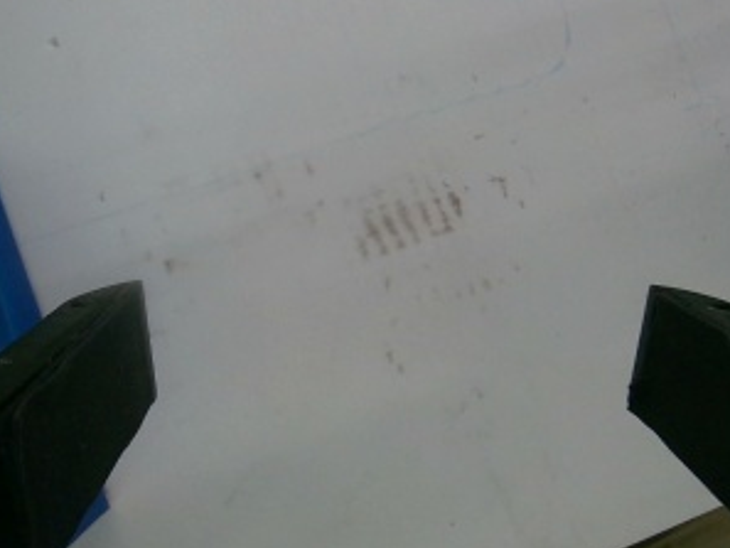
is the surface at (723, 441) more distant from the lens than the surface at (217, 269)
Reply YES or NO.
Answer:
NO
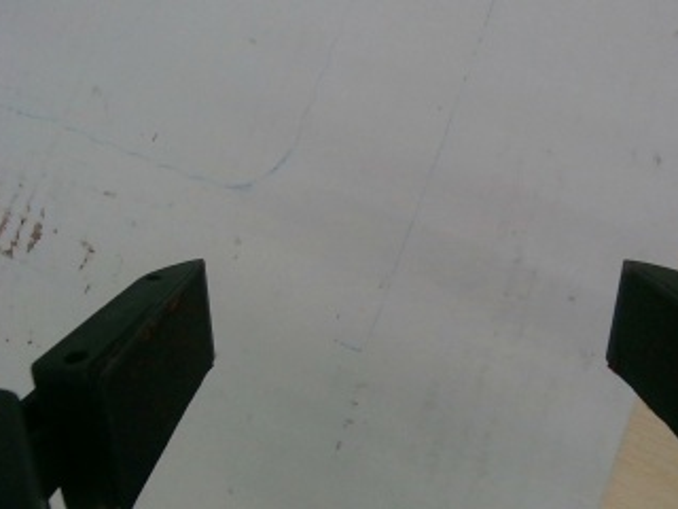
is the surface at (575, 119) more distant from the lens than the surface at (172, 30)
Reply YES or NO.
Answer:
NO
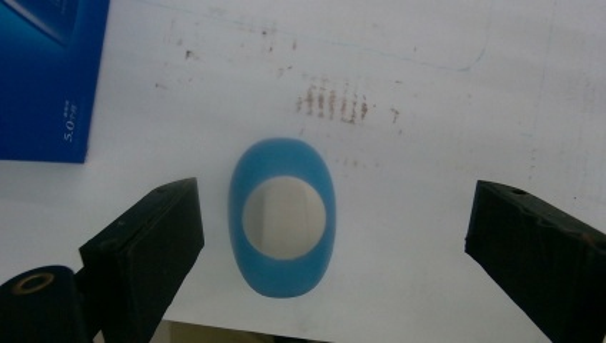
is the surface at (443, 306) more distant from the lens than the surface at (250, 180)
Reply YES or NO.
Answer:
YES
